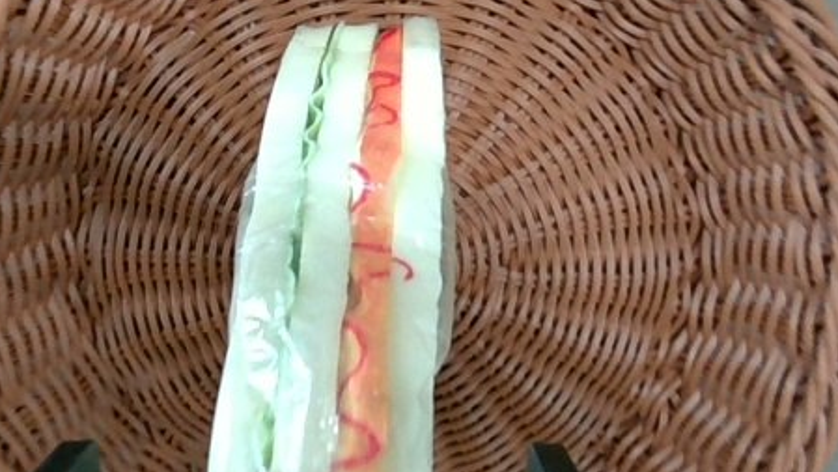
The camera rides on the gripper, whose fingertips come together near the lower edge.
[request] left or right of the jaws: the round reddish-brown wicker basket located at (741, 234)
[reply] Right.
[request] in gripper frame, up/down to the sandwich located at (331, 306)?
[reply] Up 3.4 cm.
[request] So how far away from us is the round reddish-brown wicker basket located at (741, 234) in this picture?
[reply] 24.0 cm.
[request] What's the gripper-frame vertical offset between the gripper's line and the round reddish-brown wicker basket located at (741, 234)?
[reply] Up 3.5 cm.
